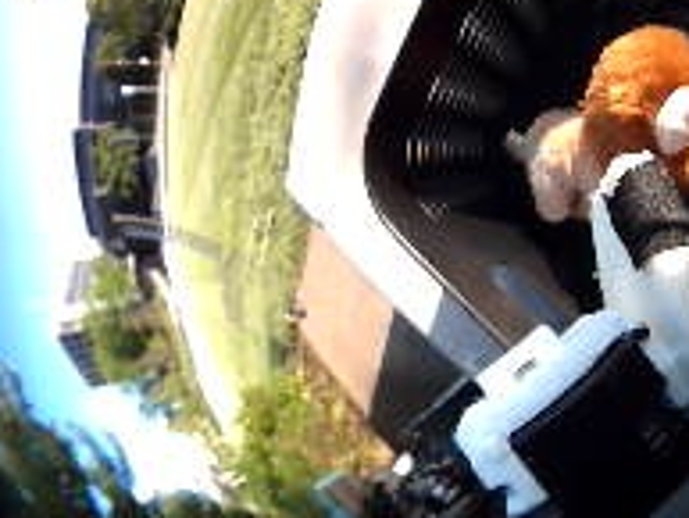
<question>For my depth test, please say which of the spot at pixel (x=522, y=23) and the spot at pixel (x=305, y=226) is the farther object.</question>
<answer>The spot at pixel (x=305, y=226) is the farther one.</answer>
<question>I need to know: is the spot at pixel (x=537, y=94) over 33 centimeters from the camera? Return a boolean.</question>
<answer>False</answer>
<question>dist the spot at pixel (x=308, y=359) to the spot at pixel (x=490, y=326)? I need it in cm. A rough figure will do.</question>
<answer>Approximately 222 centimeters.</answer>
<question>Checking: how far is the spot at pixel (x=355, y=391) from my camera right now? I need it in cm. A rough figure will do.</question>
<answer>It's about 174 centimeters away.</answer>
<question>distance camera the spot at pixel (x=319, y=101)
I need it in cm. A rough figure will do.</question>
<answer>Looks like 38 centimeters.</answer>
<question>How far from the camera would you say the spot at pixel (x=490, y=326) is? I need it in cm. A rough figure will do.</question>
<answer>11 centimeters, roughly.</answer>
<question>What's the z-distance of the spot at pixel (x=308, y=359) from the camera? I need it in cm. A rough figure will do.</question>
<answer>It's roughly 216 centimeters from the lens.</answer>
